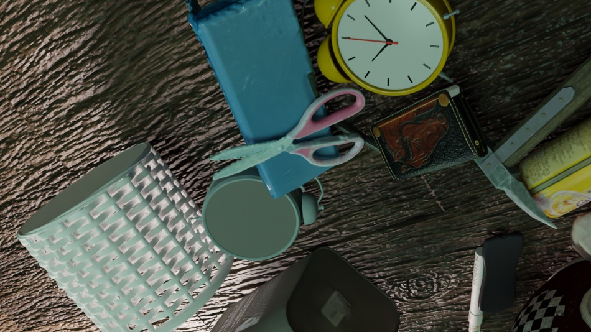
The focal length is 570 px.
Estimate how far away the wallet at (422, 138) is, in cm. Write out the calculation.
Opposite edges: (384, 159), (474, 117)
Real span parallel to the image plane ~ 9.9 cm
Span in pixels = sqrt((474 - 384)**2 + (159 - 117)**2) = 99 px
Depth = focal length * real span / span in pixels = 570 * 9.9 / 99 = 57.0 cm
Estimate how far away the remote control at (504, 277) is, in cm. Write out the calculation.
Opposite edges: (502, 234), (498, 312)
Real span parallel to the image plane ~ 9.0 cm
Span in pixels = sqrt((502 - 498)**2 + (312 - 234)**2) = 78 px
Depth = focal length * real span / span in pixels = 570 * 9.0 / 78 = 65.8 cm
